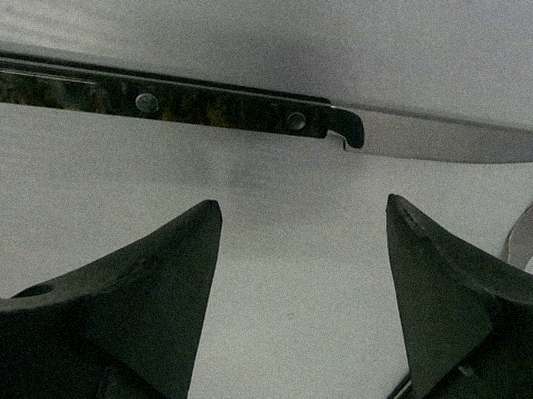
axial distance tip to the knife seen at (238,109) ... 1.9 centimetres
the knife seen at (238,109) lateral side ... left
